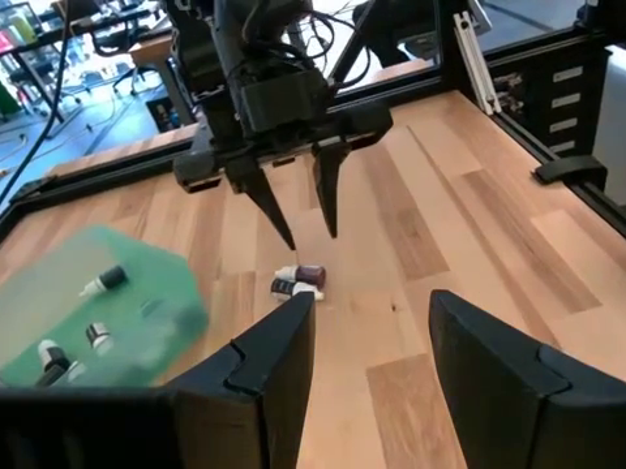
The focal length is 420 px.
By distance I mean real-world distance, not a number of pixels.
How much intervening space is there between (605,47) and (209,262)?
656 mm

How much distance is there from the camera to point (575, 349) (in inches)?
10.73

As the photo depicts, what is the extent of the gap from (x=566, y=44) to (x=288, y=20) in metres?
0.522

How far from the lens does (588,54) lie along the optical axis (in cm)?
61.7

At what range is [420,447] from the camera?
0.835 ft

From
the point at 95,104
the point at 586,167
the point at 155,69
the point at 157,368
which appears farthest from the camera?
the point at 95,104

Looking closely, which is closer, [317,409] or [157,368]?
[317,409]

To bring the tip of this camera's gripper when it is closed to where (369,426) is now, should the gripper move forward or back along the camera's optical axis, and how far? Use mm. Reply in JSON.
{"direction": "forward", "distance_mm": 166}

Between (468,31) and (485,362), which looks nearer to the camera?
(485,362)

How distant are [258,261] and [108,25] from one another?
3751 mm

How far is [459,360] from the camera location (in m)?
0.084

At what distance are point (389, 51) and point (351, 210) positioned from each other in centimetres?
215.8

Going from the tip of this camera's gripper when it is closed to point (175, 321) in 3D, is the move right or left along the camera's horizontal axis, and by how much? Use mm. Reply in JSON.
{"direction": "left", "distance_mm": 131}

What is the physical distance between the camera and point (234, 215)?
1.741ft

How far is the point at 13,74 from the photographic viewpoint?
4.215 meters

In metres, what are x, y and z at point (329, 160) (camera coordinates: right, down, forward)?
(0.014, -0.061, 0.353)

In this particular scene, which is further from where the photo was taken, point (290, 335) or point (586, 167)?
point (586, 167)

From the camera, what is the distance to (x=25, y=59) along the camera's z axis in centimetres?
407.8

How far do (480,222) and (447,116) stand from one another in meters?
0.241

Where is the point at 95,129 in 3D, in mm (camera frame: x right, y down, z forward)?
(-1830, -887, 3665)

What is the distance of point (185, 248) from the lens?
0.502 metres

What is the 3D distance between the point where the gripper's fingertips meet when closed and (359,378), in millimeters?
214

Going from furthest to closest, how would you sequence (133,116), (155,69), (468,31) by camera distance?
(133,116) → (155,69) → (468,31)

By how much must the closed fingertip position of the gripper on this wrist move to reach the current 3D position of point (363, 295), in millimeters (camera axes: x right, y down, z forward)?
(28, 33, 258)

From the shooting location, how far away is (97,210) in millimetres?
647

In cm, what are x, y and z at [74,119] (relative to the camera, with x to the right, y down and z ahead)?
(-222.9, -108.4, 407.8)

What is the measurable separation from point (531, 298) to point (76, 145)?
3867 millimetres
